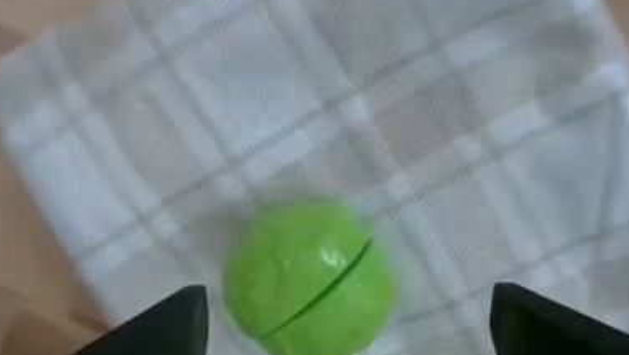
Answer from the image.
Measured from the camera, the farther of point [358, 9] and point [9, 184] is point [9, 184].
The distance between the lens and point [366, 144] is 174 millimeters.
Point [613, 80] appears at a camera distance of 165 millimeters.
